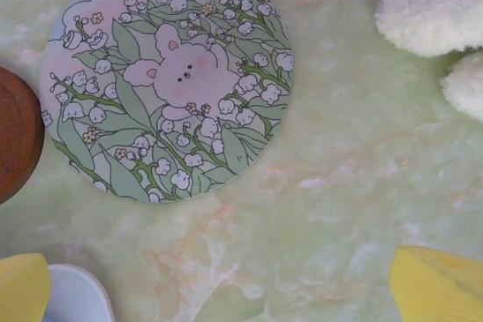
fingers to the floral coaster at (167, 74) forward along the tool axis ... 165 mm
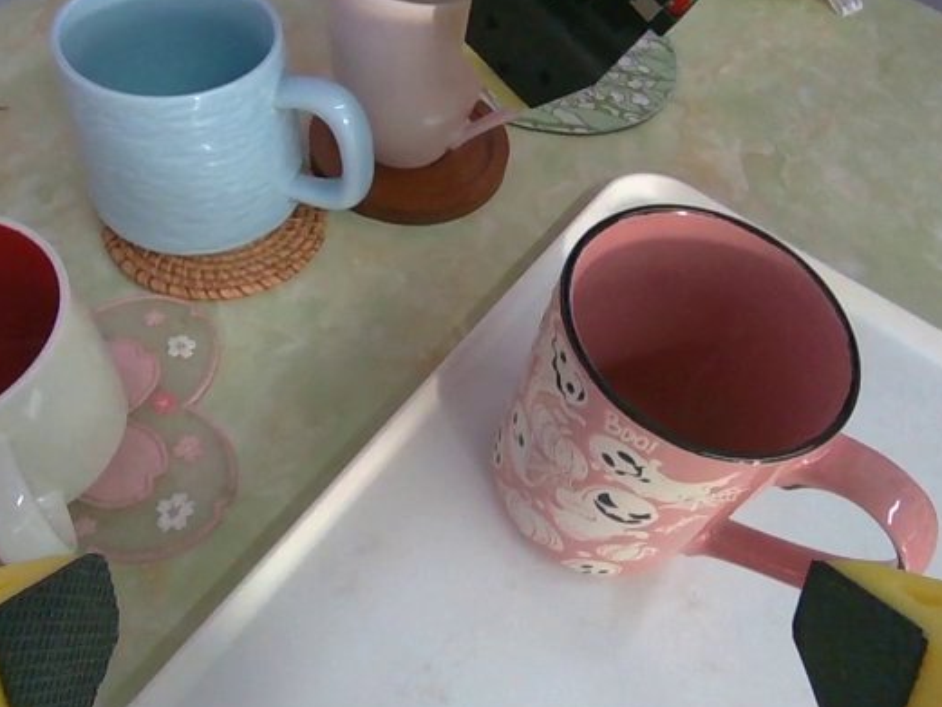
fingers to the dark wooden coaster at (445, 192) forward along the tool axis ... 288 mm
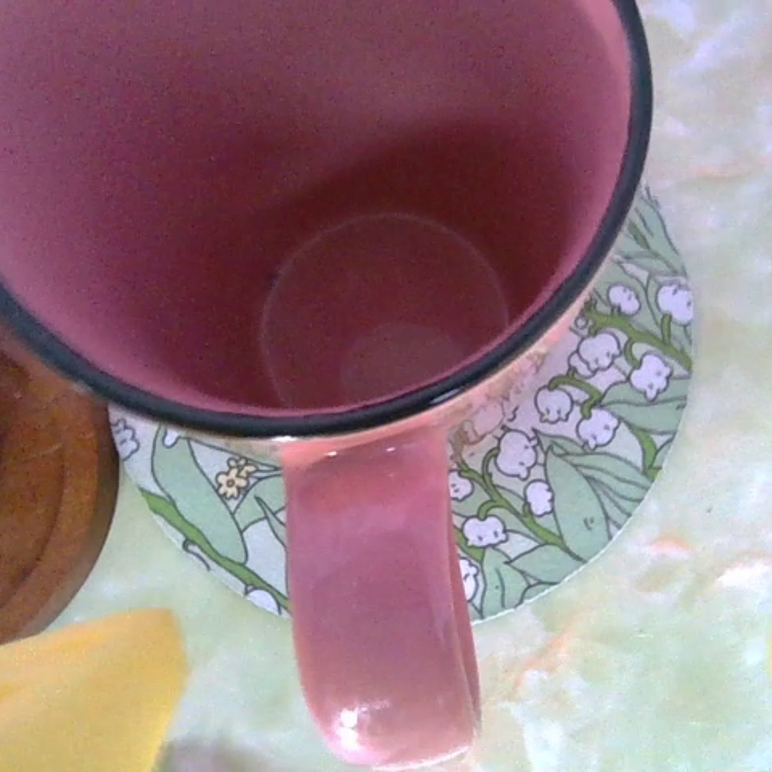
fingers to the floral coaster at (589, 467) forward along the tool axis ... 87 mm
